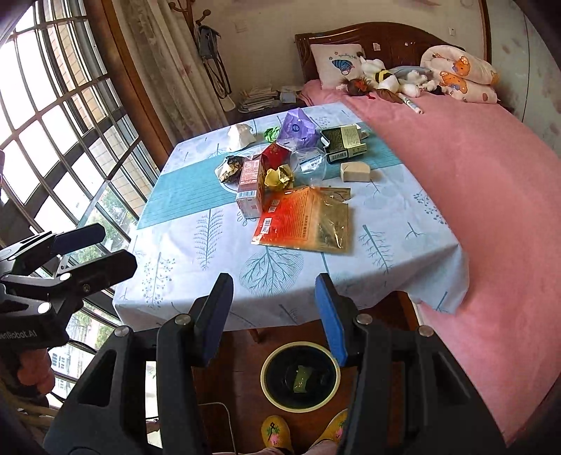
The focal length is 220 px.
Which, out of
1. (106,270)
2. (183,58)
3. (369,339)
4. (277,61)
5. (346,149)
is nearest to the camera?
(369,339)

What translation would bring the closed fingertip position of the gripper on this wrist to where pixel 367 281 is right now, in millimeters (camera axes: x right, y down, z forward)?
(138, 57, 163)

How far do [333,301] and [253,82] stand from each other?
174.7 cm

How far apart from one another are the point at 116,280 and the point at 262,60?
5.746 feet

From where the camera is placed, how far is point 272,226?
1.203 feet

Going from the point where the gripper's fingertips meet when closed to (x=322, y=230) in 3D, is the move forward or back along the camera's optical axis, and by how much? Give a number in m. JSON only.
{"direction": "forward", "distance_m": 0.206}

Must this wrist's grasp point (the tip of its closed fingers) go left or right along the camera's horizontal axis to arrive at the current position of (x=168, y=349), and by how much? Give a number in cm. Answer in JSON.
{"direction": "left", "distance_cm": 3.9}

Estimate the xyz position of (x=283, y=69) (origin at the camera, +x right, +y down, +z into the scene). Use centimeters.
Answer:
(6.7, -116.7, 140.1)

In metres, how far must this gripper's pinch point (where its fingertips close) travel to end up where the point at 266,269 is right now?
0.21

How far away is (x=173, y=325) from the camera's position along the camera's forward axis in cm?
7.3

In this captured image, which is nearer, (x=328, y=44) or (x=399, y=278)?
(x=399, y=278)

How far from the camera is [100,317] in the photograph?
0.48 m

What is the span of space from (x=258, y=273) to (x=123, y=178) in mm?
814

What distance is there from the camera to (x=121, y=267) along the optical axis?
0.346ft

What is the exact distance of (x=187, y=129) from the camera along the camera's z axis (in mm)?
1078

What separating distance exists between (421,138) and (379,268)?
732mm

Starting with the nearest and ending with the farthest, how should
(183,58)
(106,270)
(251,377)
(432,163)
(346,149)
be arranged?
(106,270) → (346,149) → (432,163) → (251,377) → (183,58)

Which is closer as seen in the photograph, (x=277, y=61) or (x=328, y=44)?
(x=328, y=44)

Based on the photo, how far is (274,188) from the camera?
40.8 centimetres

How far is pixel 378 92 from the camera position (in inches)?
40.90

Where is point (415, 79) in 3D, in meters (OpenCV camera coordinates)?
(1.025, -1.014, 1.069)

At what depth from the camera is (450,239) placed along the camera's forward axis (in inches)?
10.77

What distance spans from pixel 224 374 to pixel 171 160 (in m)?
0.93

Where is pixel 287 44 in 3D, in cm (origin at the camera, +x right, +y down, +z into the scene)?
(10.0, -133.3, 125.8)

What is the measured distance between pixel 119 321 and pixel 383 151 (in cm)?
100.7

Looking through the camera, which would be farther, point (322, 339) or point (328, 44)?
point (328, 44)

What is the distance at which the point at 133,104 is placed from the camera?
2.525ft
